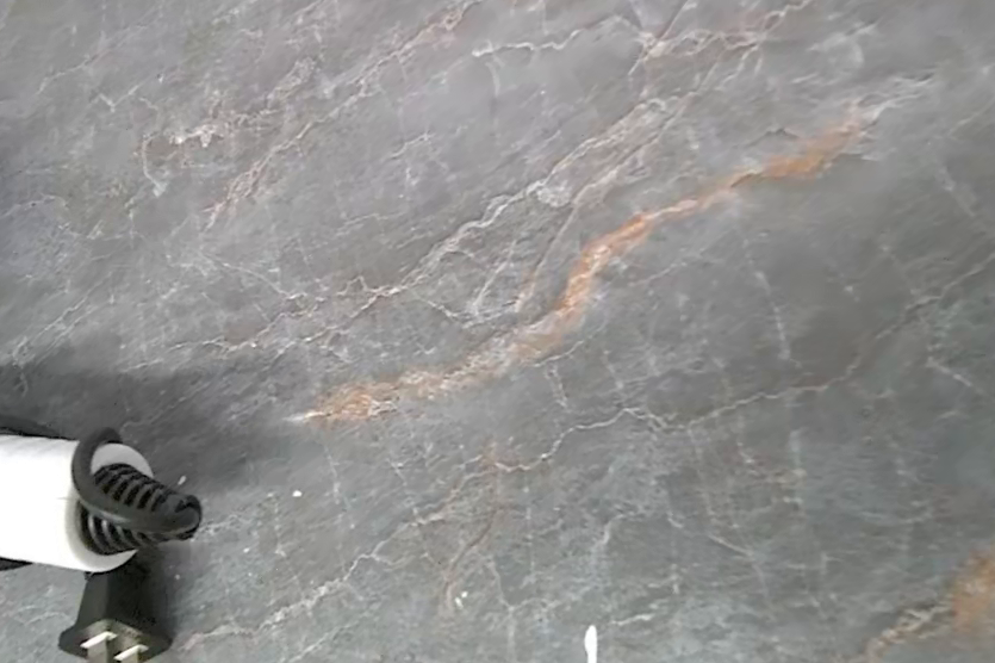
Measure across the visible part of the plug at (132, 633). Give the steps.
True span ≈ 2.8 cm
Endpoints: (79, 609), (166, 649)
Apparent span = √((166 - 79)² + (649 - 609)²) = 96 px
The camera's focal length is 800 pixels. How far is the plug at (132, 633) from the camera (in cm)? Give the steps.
Distance from the camera = focal length × true span / apparent span = 800 × 2.8 / 96 = 23.3 cm
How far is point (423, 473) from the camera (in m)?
0.222
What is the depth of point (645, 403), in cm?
20.1
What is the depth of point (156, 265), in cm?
28.8
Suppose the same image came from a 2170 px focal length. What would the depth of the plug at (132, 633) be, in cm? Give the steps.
Distance from the camera = focal length × true span / apparent span = 2170 × 2.8 / 96 = 63.3 cm
